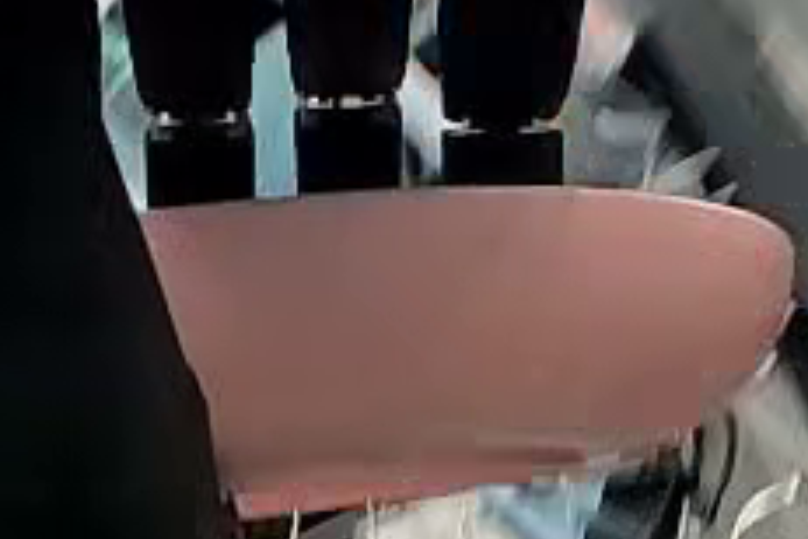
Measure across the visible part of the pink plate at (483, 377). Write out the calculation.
Actual size: about 2.9 cm
Opposite edges: (463, 192), (495, 480)
Size in pixels = sqrt((495 - 463)^2 + (480 - 192)^2) = 290 px
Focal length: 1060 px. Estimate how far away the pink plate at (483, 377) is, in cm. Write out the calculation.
Depth = focal length * actual size / size in pixels = 1060 * 2.9 / 290 = 10.6 cm
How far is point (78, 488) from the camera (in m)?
0.064
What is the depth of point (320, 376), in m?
0.093
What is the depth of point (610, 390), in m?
0.106
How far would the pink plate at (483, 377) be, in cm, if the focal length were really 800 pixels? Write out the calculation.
Depth = focal length * actual size / size in pixels = 800 * 2.9 / 290 = 8.0 cm
